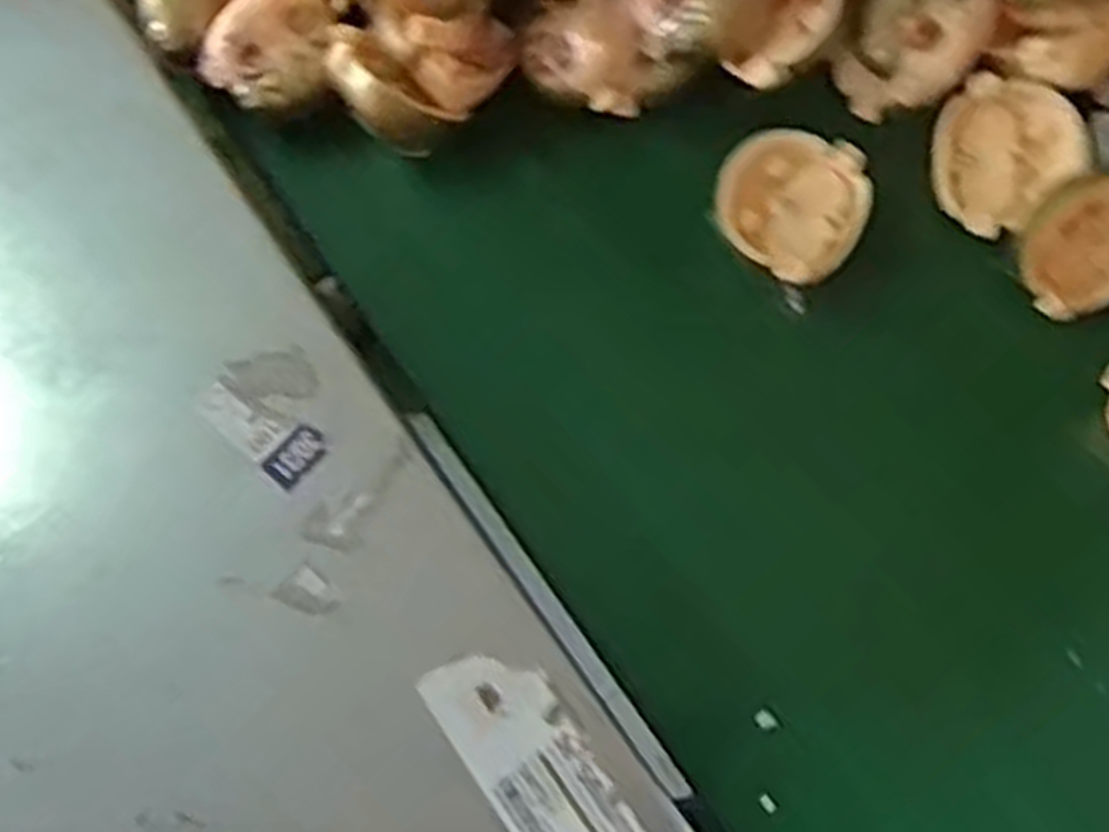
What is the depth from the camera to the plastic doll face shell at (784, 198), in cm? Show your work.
Edge pixels: (713, 206), (873, 206)
True size parallel to the image plane ≈ 5.3 cm
Apparent size = 873 - 713 = 160 px
Focal length ≈ 1190 px
Distance from the camera = focal length × true size / apparent size = 1190 × 5.3 / 160 = 39.4 cm
